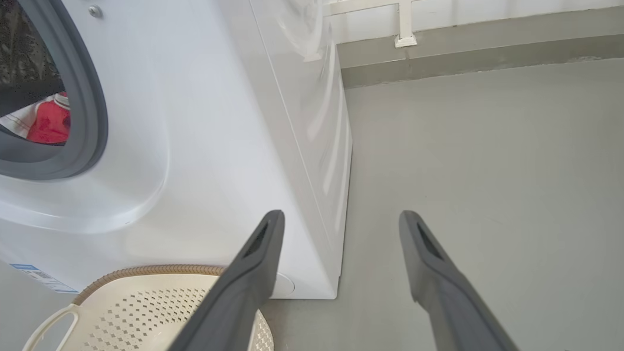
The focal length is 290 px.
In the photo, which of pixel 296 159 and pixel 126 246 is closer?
pixel 296 159

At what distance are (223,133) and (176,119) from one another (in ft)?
0.127

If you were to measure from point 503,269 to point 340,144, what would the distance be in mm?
340

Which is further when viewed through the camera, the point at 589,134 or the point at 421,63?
the point at 421,63

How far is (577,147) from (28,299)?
1.225 metres

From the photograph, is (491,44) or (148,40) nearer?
(148,40)

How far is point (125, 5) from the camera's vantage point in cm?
18.1

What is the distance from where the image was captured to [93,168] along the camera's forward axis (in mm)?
331

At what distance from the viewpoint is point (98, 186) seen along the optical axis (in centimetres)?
35.0

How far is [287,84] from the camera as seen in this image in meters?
0.277

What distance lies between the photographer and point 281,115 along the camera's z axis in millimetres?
259

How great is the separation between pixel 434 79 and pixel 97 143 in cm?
88.1

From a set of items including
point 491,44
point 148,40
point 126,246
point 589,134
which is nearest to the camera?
point 148,40

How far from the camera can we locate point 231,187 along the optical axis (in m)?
0.284

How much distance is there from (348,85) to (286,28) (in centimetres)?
70.0

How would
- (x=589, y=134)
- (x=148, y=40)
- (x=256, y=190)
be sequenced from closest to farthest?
(x=148, y=40) < (x=256, y=190) < (x=589, y=134)

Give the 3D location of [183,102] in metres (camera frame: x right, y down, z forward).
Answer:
(-0.097, -0.055, 0.223)

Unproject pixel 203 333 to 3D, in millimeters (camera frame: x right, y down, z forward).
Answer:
(-22, 32, 59)

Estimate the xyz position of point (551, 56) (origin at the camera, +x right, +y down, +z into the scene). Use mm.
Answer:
(724, -362, 802)

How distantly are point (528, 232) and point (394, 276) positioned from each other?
0.787 ft

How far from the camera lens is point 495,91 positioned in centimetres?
76.9

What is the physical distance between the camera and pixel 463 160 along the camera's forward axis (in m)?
0.613

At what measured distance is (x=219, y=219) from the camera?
12.81 inches
